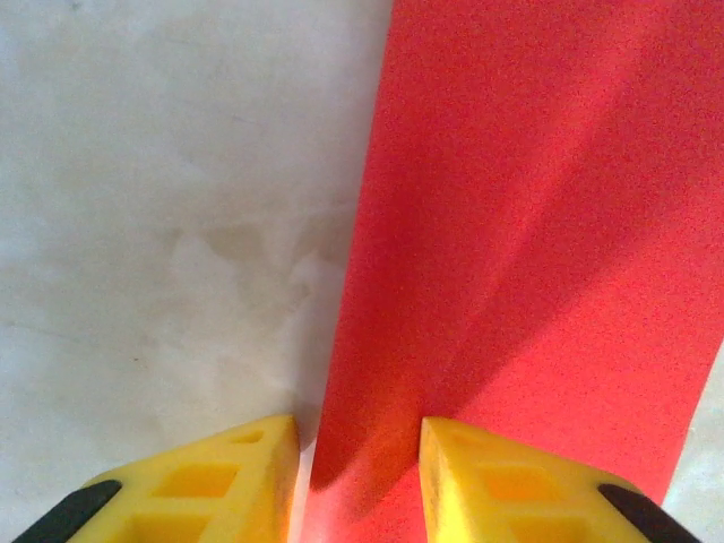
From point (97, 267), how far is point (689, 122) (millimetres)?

about 115 millimetres

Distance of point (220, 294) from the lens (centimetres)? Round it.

about 8 centimetres

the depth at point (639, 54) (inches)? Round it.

about 3 inches

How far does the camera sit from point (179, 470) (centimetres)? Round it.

about 7 centimetres

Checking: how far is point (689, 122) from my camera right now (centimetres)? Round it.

about 9 centimetres

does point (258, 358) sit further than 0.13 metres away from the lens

no

